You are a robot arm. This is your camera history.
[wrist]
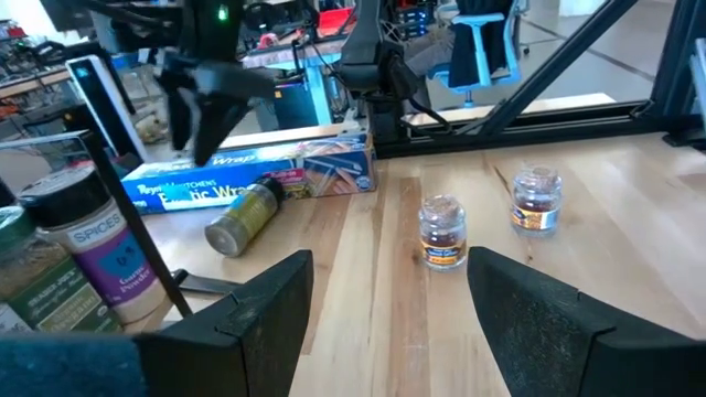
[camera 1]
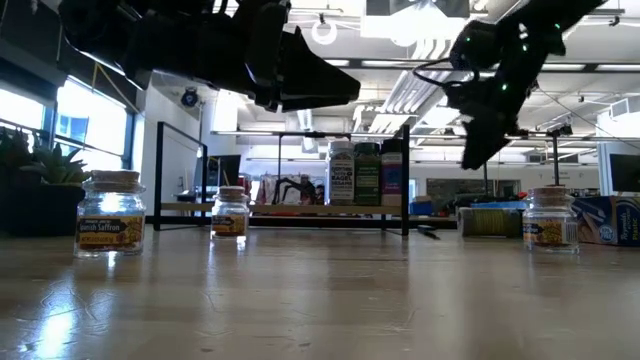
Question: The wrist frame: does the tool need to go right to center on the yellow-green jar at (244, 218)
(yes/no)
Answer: no

